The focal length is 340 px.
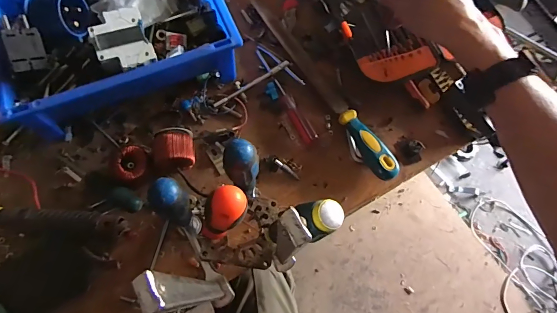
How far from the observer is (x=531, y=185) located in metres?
0.315

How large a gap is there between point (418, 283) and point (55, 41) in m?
1.136

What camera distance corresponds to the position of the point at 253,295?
1.929ft

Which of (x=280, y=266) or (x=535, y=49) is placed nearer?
(x=280, y=266)

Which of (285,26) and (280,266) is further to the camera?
(285,26)

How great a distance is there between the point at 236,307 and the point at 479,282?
2.924 feet

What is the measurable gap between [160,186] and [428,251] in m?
1.082

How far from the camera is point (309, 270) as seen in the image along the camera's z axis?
1091 mm

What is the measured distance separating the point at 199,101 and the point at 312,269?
2.557ft

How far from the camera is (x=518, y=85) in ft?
1.007

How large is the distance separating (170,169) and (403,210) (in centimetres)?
95.4

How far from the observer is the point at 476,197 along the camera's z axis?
123.9 cm

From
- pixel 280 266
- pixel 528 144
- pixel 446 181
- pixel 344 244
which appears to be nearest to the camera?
pixel 528 144

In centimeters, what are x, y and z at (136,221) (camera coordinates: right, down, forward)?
(-18.6, 8.5, 43.5)

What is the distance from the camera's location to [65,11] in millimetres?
424

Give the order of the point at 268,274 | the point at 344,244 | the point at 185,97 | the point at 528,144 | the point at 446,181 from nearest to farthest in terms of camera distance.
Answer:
the point at 528,144
the point at 185,97
the point at 268,274
the point at 344,244
the point at 446,181

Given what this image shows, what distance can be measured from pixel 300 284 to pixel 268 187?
72.1cm

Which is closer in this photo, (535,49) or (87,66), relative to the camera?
(87,66)

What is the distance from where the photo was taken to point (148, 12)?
47.3cm

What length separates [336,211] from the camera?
259 mm

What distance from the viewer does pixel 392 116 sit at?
507 millimetres

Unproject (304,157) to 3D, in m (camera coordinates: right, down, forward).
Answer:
(0.036, 0.002, 0.479)

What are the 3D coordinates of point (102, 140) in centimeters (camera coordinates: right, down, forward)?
(-25.0, -2.3, 47.1)
